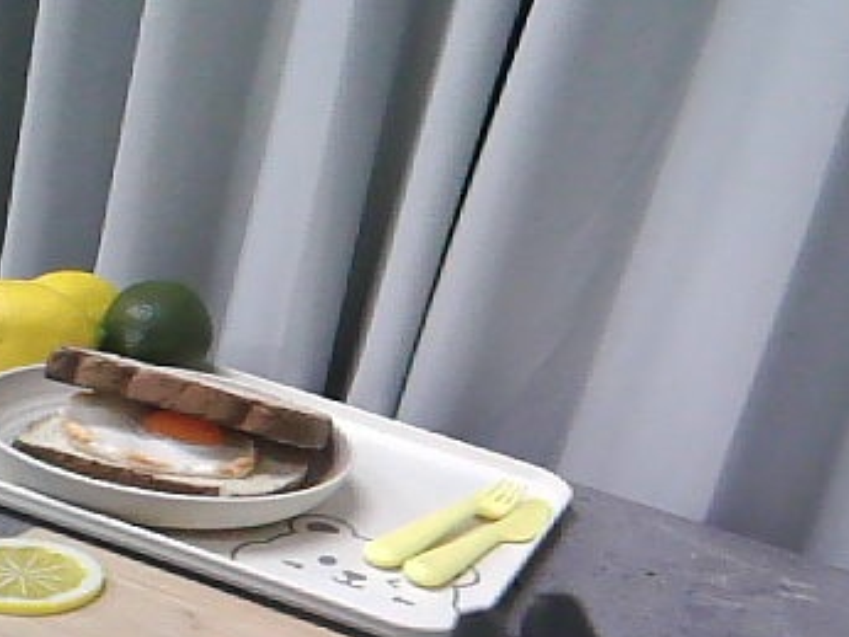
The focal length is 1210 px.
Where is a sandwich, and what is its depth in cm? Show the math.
Location: (173, 429)
Endpoints: (63, 408), (328, 462)
Apparent size = sqrt((328 - 63)^2 + (462 - 408)^2) = 270 px
Real size ≈ 14.0 cm
Depth = focal length * real size / apparent size = 1210 * 14.0 / 270 = 62.7 cm
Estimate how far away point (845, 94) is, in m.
0.737
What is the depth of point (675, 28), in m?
0.799
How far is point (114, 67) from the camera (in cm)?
89.8
